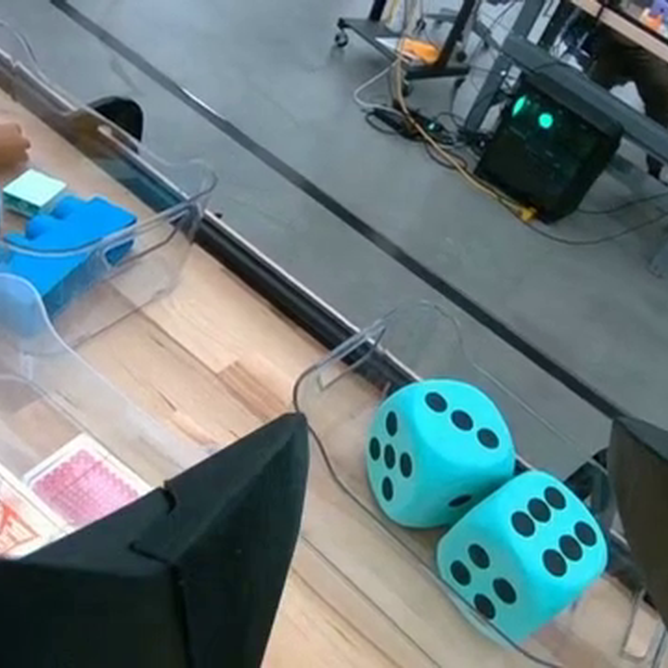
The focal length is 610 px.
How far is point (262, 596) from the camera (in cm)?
8.4
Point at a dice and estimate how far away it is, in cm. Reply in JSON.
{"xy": [438, 457], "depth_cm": 39.2}
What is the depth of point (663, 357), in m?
2.492
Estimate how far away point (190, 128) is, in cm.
229.3
